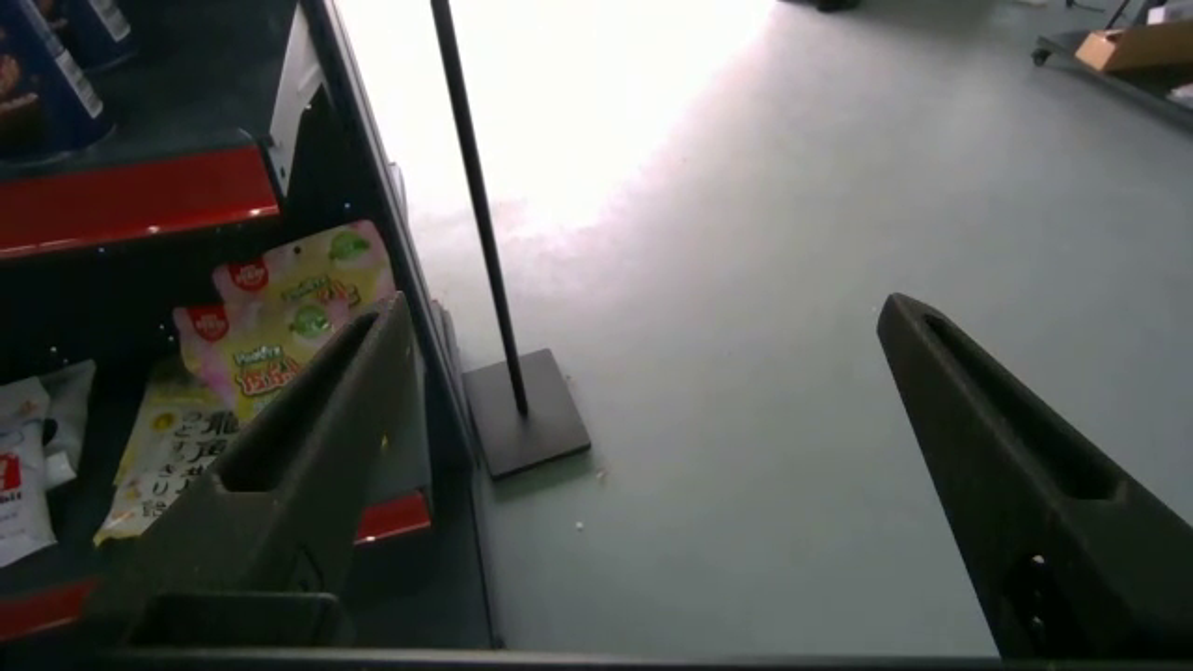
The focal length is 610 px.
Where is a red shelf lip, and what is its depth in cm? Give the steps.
Position in the image: (71, 211)
Edges: (129, 167), (140, 237)
Apparent size = √((140 - 129)² + (237 - 167)²) = 71 px
Physical size ≈ 4.1 cm
Distance = focal length × physical size / apparent size = 610 × 4.1 / 71 = 35.2 cm
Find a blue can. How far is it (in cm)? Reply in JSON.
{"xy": [56, 120], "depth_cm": 34.1}
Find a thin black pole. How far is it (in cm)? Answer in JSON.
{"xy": [487, 235], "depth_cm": 100.8}
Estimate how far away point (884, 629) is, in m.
1.104
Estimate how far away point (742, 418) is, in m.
1.405
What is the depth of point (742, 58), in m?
2.582
